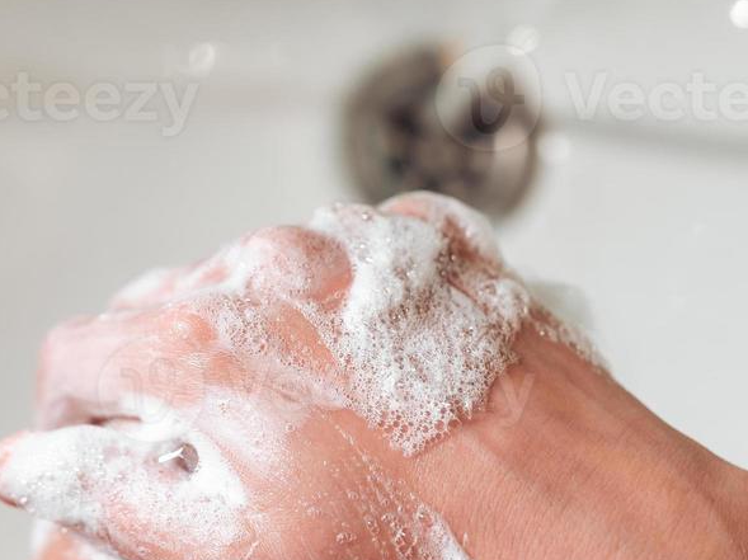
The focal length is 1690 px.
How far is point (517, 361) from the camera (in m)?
0.367
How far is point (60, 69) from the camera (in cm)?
52.2
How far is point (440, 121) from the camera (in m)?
0.528
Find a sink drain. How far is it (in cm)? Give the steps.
Position in the image: (446, 127)
Edges: (344, 132), (541, 117)
Size in pixels = sqrt((541 - 344)^2 + (132 - 117)^2) = 198 px
True size: about 6.2 cm
Distance = focal length * true size / size in pixels = 1690 * 6.2 / 198 = 52.9 cm
